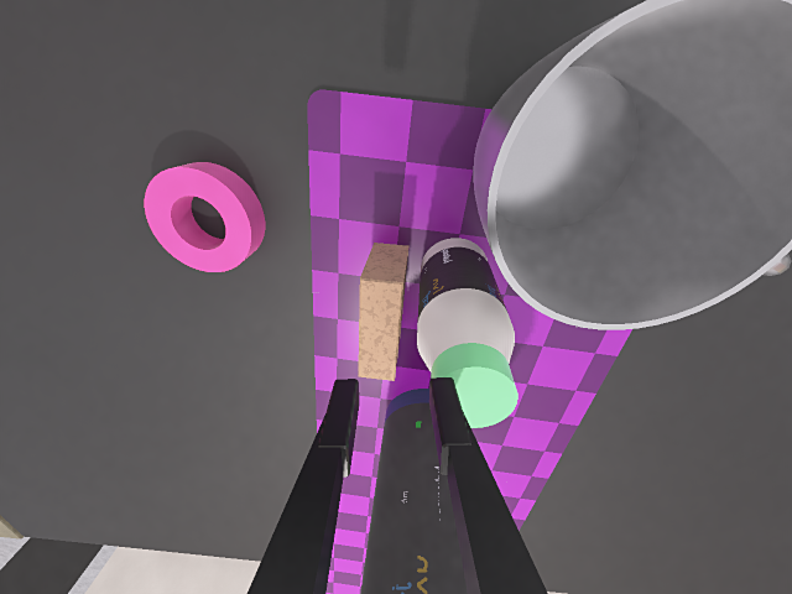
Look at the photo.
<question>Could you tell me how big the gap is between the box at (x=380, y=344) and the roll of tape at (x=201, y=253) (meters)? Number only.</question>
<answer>0.070</answer>
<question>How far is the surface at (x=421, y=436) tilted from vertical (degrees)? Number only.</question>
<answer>0</answer>
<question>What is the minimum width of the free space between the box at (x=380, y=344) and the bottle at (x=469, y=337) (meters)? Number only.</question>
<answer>0.009</answer>
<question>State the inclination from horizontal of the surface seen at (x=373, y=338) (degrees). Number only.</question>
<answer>0</answer>
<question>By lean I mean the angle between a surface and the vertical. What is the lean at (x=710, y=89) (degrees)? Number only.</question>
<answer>4</answer>
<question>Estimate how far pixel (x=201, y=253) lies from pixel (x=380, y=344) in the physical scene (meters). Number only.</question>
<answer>0.123</answer>
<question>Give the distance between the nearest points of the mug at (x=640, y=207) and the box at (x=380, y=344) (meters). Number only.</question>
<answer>0.045</answer>
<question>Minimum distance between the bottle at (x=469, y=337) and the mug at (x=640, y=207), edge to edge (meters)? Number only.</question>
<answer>0.013</answer>
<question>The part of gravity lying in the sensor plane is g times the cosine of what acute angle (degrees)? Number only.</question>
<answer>60</answer>
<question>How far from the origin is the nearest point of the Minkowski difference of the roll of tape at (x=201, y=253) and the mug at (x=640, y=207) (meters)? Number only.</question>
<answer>0.124</answer>
